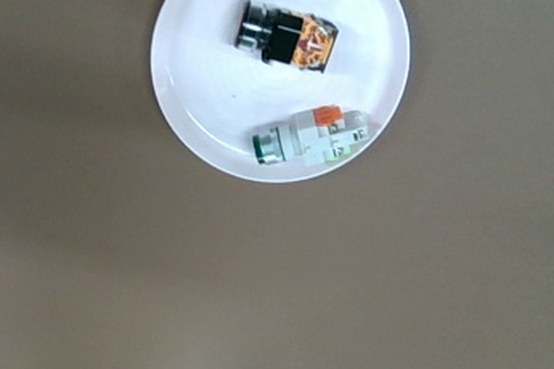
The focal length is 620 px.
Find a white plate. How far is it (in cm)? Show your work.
Location: (219, 93)
Opposite edges: (151, 55), (408, 55)
Apparent span = 408 - 151 = 257 px
Actual span ≈ 18.5 cm
Depth = focal length * actual span / apparent span = 620 * 18.5 / 257 = 44.6 cm
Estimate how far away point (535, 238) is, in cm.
50.2
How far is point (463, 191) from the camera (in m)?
0.49
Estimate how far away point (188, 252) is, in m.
0.54
